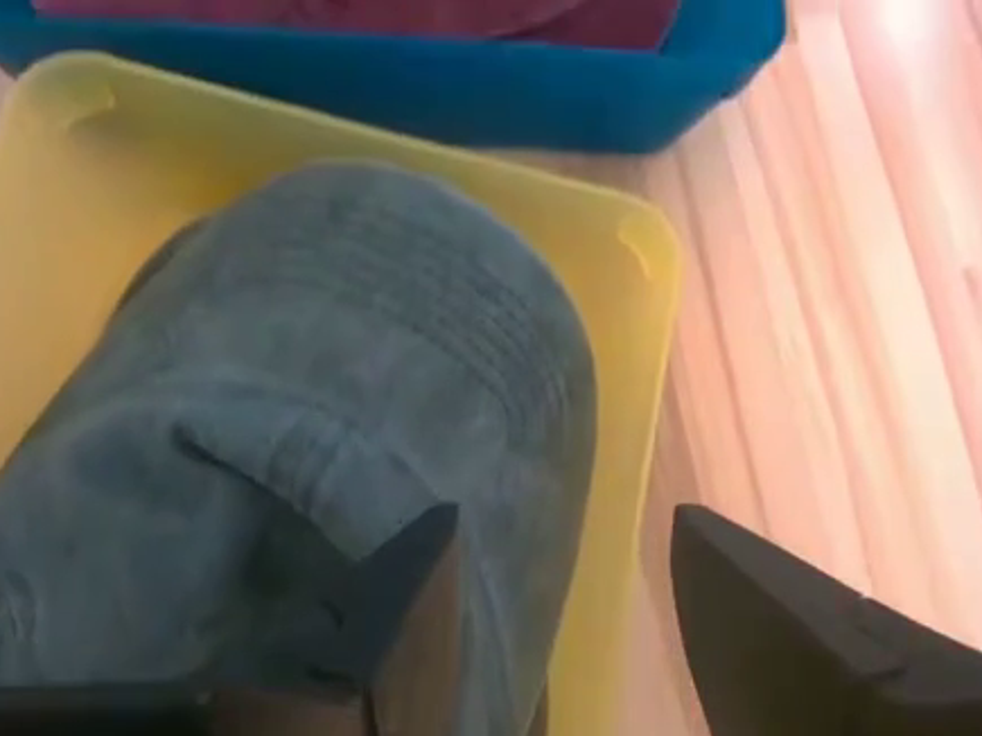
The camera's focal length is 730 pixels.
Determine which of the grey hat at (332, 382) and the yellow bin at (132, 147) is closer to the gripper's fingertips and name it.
grey hat
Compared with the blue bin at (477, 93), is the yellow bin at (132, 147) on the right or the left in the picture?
left
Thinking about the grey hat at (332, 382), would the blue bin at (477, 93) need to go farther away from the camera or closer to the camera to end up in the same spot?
closer
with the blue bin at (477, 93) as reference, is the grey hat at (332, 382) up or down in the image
down
